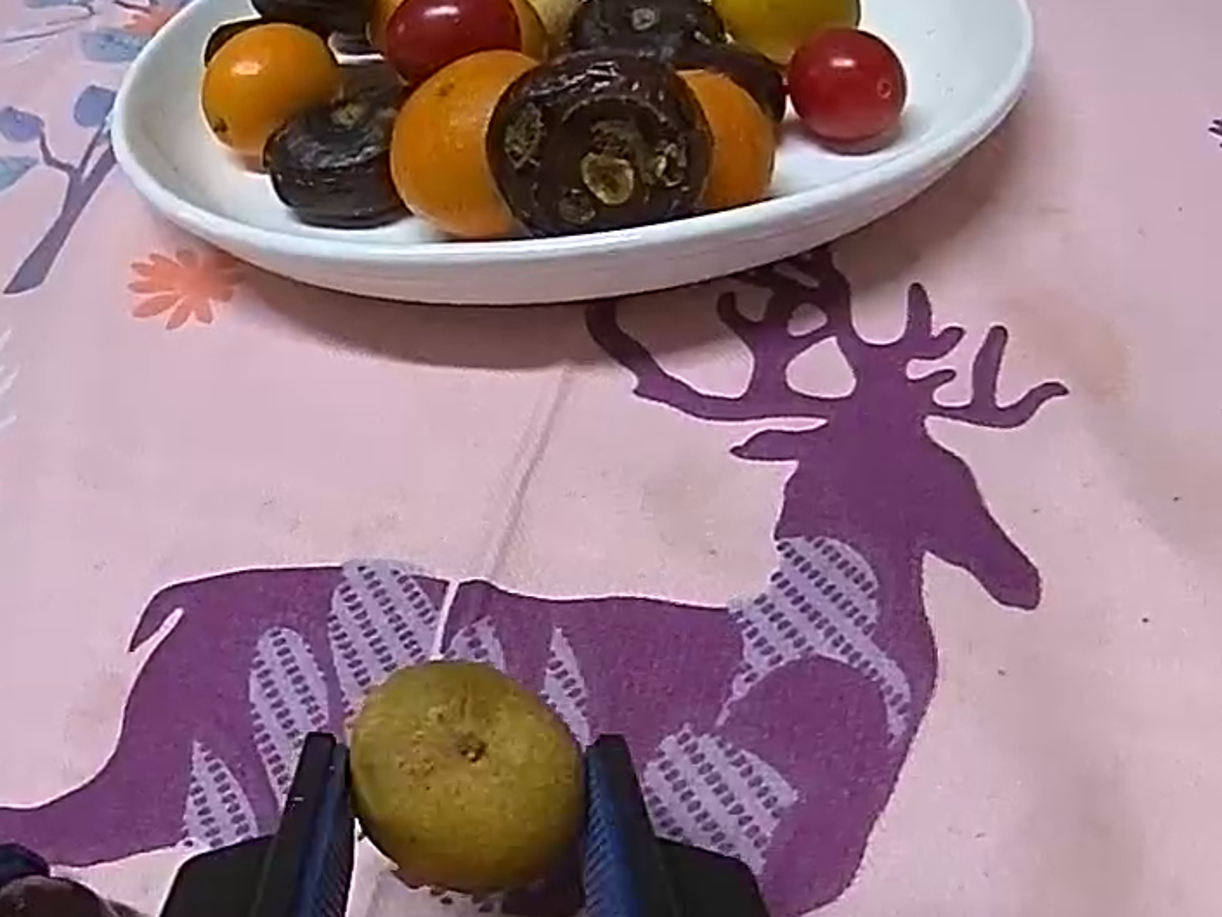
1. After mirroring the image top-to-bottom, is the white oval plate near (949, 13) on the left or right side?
right
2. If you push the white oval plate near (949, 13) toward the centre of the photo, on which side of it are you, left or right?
right
